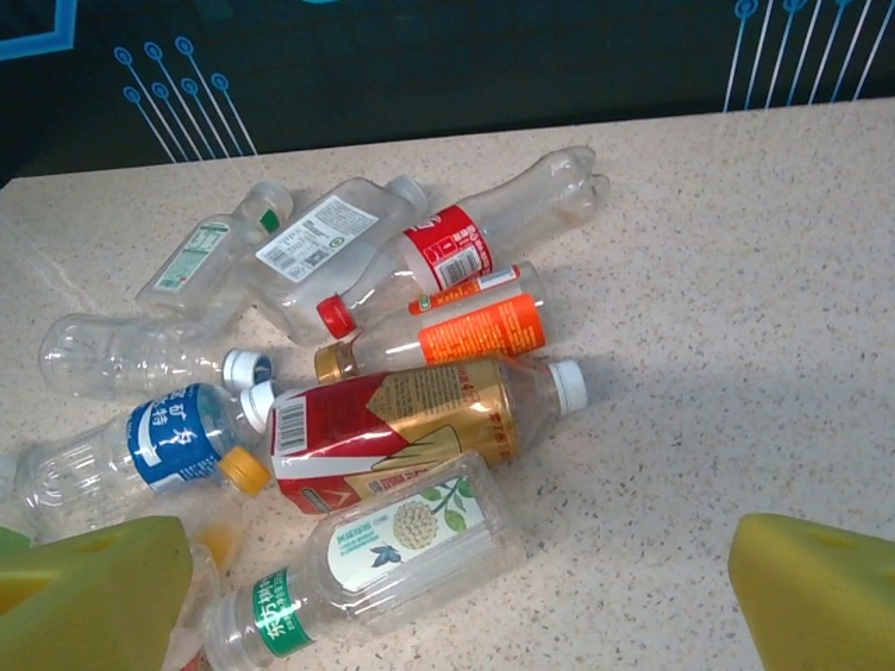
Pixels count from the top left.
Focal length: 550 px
Which way must you shift to be aligned with the label located at 322,234: left or right? Reply in plain English.
From the hand's current position, the label located at 322,234 is to the left.
how far do the fingers have to go forward to get to the label located at 322,234
Measure in cm. Reply in plain English.
In the gripper's forward direction, the gap from the tips to the label located at 322,234 measures 35.6 cm.
